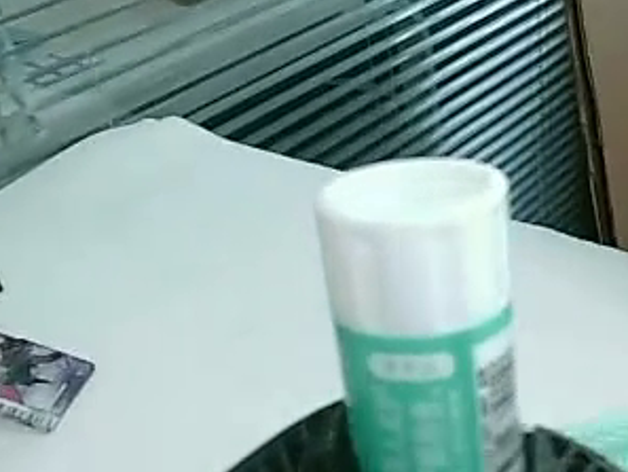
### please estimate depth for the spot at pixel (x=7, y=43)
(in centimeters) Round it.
Roughly 74 centimetres

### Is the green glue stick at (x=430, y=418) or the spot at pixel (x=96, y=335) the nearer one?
The green glue stick at (x=430, y=418)

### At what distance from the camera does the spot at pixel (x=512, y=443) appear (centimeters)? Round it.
Roughly 12 centimetres

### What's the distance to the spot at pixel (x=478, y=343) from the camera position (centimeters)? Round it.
Roughly 11 centimetres

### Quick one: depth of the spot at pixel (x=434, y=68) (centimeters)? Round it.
Roughly 105 centimetres

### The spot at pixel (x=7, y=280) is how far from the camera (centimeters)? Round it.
Roughly 61 centimetres

